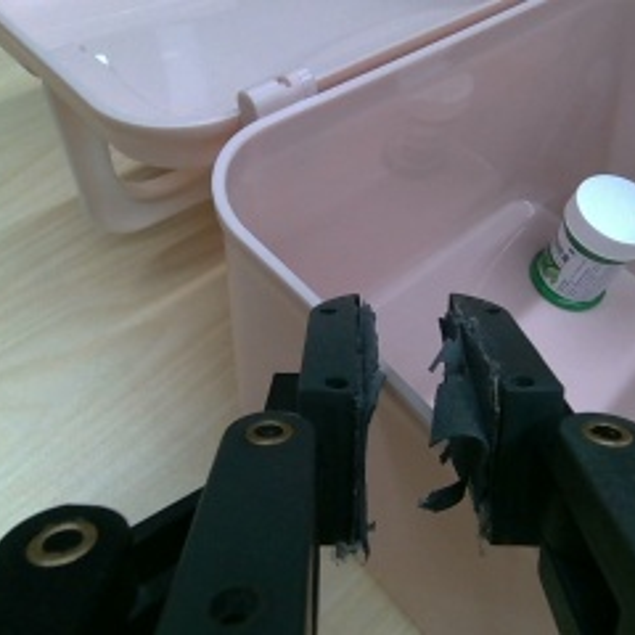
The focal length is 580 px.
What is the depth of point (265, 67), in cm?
21.0
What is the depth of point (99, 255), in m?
0.26
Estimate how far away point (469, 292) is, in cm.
28.3
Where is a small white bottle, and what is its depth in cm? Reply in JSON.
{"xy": [612, 228], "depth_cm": 24.0}
